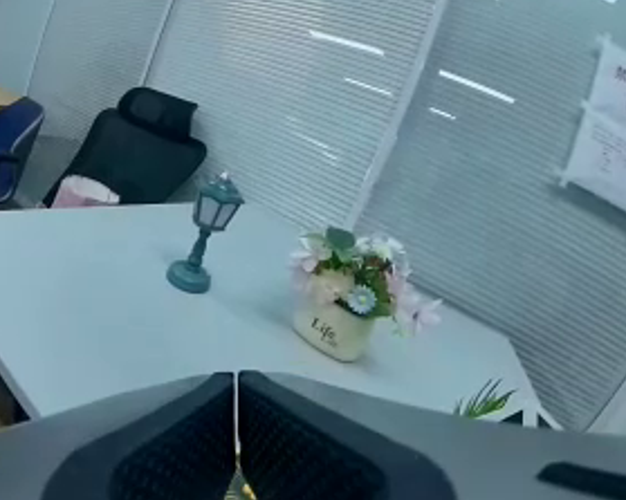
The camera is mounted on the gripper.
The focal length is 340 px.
Determine the distance from the point at <149, 187> to the point at <337, 431>.
[A] 76.5 inches
[B] 124.5 inches
[C] 202.8 inches
[D] 47.0 inches
D
i need the depth for the point at <337, 431>
[A] 4.1 inches
[B] 2.8 inches
B
Estimate the camera's range to the point at <402, 63>.
[A] 18.2 inches
[B] 39.8 inches
[C] 188.8 inches
[D] 86.6 inches
B
Please tell me the depth of the point at <205, 12> as seen from the camera.
[A] 45.4 inches
[B] 23.1 inches
[C] 63.6 inches
[D] 32.4 inches
A
Which is closest to the camera between the point at <344, 413> and the point at <149, 187>?
[A] the point at <344, 413>
[B] the point at <149, 187>
A
